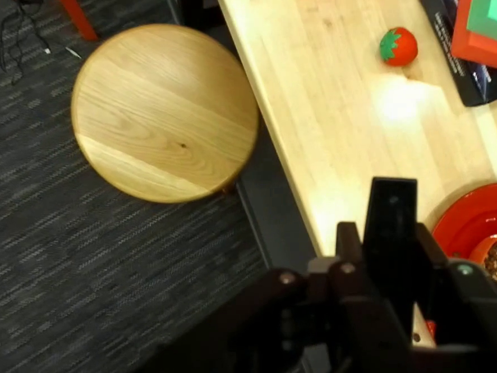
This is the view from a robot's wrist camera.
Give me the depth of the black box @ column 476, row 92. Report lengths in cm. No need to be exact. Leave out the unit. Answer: 52
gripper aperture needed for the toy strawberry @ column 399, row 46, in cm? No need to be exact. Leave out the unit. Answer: 5
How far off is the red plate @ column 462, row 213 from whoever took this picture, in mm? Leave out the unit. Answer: 532
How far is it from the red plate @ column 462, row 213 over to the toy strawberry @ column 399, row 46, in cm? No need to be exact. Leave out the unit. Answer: 22
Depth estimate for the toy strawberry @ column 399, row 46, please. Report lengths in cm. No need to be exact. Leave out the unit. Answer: 49
